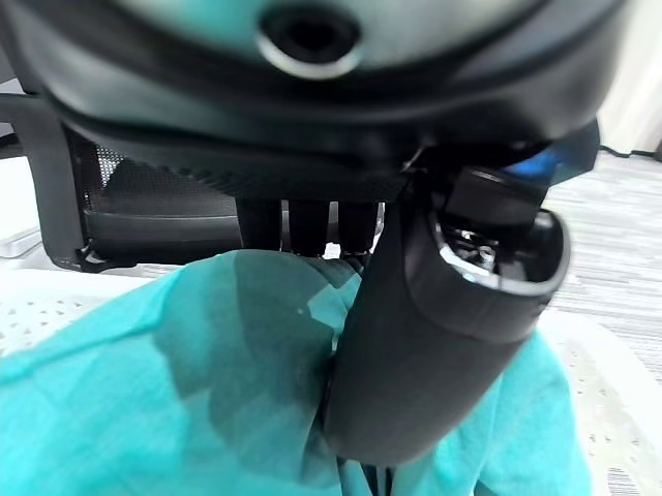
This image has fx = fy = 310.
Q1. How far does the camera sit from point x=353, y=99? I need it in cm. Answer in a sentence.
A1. From the viewpoint of this photo, point x=353, y=99 is 4.9 cm away.

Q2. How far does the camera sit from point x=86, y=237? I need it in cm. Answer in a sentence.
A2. From the viewpoint of this photo, point x=86, y=237 is 48.3 cm away.

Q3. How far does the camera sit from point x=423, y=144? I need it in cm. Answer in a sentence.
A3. From the viewpoint of this photo, point x=423, y=144 is 5.9 cm away.

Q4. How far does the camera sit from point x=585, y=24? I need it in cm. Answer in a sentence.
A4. From the viewpoint of this photo, point x=585, y=24 is 4.3 cm away.

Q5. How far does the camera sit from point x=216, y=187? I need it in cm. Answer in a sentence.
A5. From the viewpoint of this photo, point x=216, y=187 is 7.9 cm away.

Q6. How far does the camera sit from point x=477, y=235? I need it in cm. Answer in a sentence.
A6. From the viewpoint of this photo, point x=477, y=235 is 6.1 cm away.

